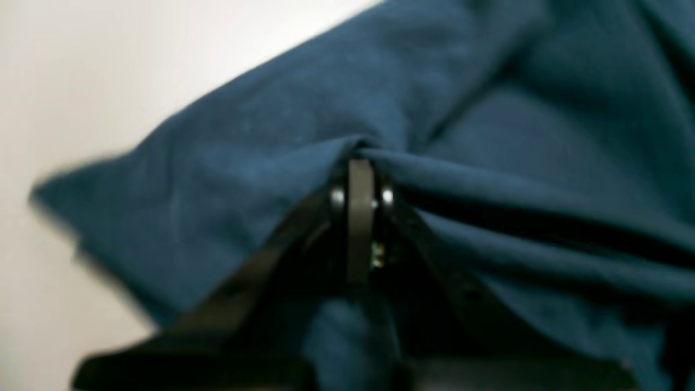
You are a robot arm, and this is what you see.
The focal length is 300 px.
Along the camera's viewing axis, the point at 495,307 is 6.0 cm out.
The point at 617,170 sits 13.2 cm from the camera.
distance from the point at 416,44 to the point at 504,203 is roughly 8.6 cm
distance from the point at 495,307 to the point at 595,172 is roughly 11.4 cm
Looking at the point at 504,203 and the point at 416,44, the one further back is the point at 416,44.
